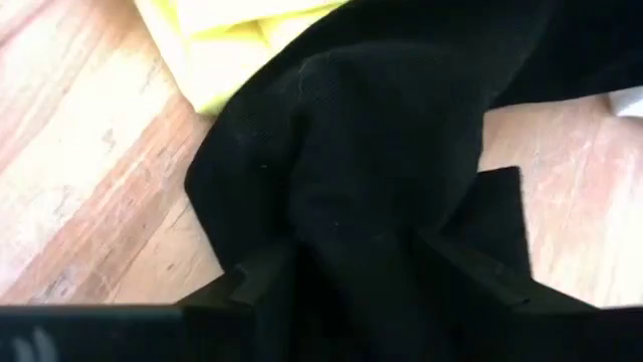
Judging by the wrist camera, the tool tip reaches alignment with the yellow cloth at (217,36) by moving up.
Straight-line range from the fingertips to the black cloth at (334,166): 28 millimetres.
The axial distance from the jaws to the yellow cloth at (217,36) is 17 millimetres.
For alignment with the yellow cloth at (217,36), the direction of travel is left.
